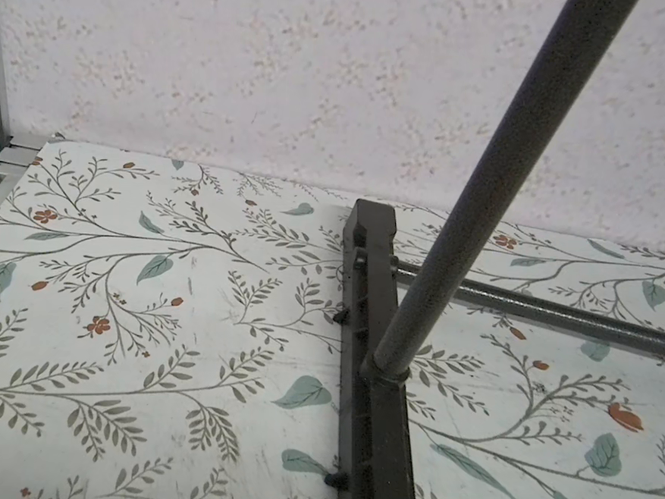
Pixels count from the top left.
farther from lens, the spot at pixel 657,20 or the spot at pixel 315,400:
the spot at pixel 657,20
the spot at pixel 591,484 distance from lens:
0.283 m
camera range to the spot at pixel 569,224:
0.468 m
the spot at pixel 544,407/the spot at pixel 437,116 closer to camera:
the spot at pixel 544,407
distance camera to the spot at pixel 614,86:
0.478 m
